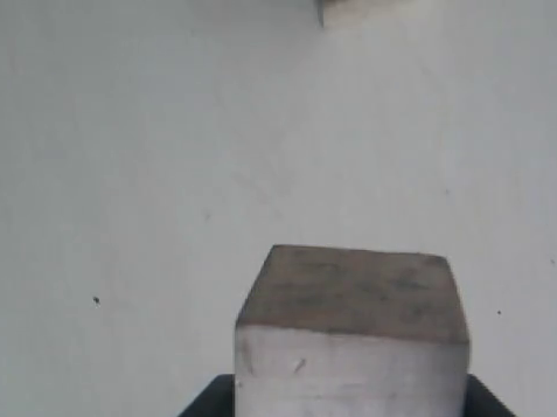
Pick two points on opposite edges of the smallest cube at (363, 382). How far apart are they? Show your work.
Actual size ≈ 3.7 cm
Endpoints: (235, 371), (463, 391)
Apparent size = √((463 - 235)² + (391 - 371)²) = 229 px
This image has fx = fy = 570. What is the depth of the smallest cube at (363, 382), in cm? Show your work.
Depth = focal length · actual size / apparent size = 570 · 3.7 / 229 = 9.2 cm
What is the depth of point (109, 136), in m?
0.229
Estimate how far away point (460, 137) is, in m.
0.231
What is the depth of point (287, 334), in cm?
9.0
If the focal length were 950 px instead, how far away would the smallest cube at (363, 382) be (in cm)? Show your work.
Depth = focal length · actual size / apparent size = 950 · 3.7 / 229 = 15.3 cm
